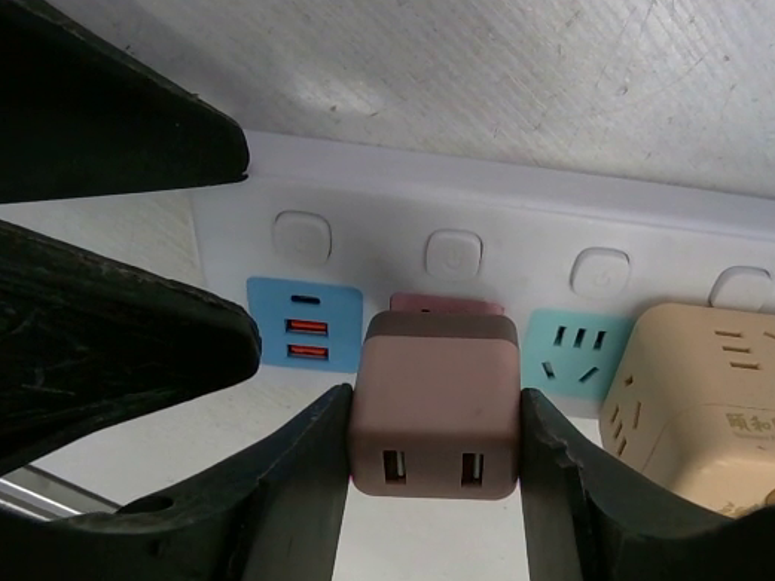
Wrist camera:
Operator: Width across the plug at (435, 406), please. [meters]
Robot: I'd estimate 0.038m.
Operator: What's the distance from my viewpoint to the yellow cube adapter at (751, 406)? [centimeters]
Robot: Around 14.1cm.
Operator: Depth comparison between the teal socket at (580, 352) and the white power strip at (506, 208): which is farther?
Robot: The teal socket lies farther out.
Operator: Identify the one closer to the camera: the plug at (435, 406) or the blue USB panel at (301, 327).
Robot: The plug is closer to the camera.
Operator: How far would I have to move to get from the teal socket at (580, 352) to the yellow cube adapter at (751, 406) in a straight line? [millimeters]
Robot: That's roughly 55mm.
